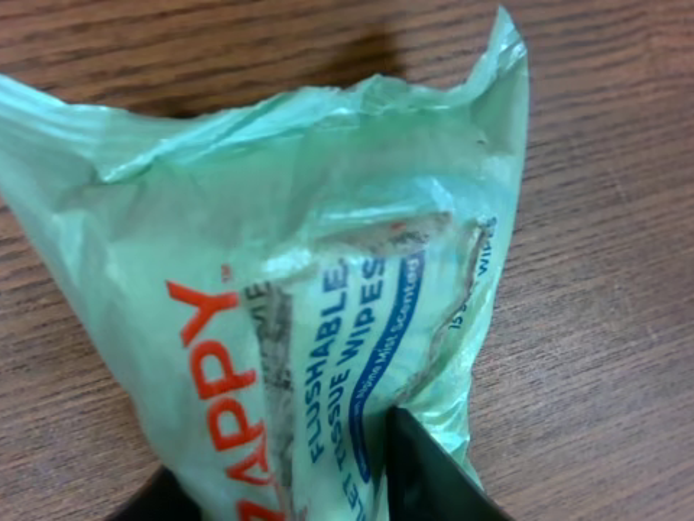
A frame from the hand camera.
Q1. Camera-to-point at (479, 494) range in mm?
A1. 63 mm

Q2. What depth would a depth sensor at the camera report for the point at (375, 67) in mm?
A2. 90 mm

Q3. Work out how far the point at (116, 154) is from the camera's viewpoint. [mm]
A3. 72 mm

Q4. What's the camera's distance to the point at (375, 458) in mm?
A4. 85 mm

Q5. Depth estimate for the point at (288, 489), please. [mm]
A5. 72 mm

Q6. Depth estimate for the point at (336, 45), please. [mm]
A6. 86 mm

